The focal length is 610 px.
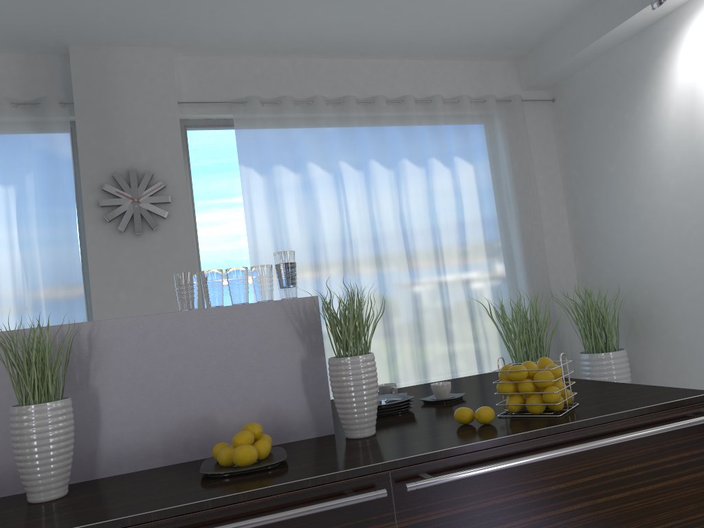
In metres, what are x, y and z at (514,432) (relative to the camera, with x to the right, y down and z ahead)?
(0.44, 0.46, 1.66)

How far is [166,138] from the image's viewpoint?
474 centimetres

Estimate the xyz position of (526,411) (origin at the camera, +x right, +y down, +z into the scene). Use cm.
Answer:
(55, 47, 192)

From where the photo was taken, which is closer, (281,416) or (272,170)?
(281,416)

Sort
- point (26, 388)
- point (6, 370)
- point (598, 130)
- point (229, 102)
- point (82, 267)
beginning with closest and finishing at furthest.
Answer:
point (26, 388) → point (6, 370) → point (82, 267) → point (229, 102) → point (598, 130)

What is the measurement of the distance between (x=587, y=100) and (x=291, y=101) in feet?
8.89

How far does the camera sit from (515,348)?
16.7 ft

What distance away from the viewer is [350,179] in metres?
5.26

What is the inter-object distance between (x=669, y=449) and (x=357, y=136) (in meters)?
3.97

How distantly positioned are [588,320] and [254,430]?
422cm

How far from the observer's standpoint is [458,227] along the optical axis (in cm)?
548

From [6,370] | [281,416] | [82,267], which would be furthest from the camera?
[82,267]

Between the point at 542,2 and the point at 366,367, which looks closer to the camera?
the point at 366,367

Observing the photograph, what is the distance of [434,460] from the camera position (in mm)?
1552

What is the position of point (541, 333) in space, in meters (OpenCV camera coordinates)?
(1.57, 0.58, 5.04)

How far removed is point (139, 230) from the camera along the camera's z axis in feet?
14.9

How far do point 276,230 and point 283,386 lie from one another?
3157mm

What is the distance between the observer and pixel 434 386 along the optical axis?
2.33m

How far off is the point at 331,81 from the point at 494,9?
1.48m

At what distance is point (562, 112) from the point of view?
19.4 ft

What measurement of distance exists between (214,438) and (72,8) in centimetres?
351

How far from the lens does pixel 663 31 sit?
15.5ft

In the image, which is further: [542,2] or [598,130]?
[598,130]
